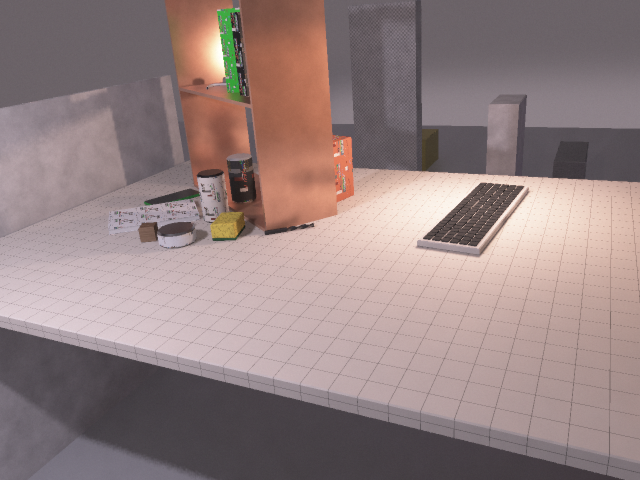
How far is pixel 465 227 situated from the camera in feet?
4.008

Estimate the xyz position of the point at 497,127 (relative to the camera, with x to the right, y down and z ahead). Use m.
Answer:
(0.719, -0.456, 2.317)

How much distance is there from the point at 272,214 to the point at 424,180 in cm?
52.1

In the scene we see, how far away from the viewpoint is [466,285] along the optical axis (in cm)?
101.2

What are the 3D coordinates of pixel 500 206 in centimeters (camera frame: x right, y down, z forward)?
(41.9, -7.8, 132.7)

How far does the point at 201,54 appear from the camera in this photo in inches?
64.02

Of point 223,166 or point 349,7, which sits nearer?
point 223,166

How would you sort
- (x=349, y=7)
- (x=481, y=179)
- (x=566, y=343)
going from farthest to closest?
(x=349, y=7) > (x=481, y=179) > (x=566, y=343)

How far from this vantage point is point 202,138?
169.9 cm

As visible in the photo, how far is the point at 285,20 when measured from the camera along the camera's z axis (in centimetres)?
119.3

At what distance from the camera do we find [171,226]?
1309 mm

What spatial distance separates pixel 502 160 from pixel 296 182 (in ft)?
4.357

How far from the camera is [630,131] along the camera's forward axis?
194.22 inches

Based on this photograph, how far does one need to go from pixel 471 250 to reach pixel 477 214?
0.186 meters

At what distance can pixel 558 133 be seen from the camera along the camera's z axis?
5.057 metres

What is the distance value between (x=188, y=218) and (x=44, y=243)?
1.120 feet

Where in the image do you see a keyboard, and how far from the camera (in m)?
(474, 218), 1.268 m

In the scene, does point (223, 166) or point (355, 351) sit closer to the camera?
point (355, 351)
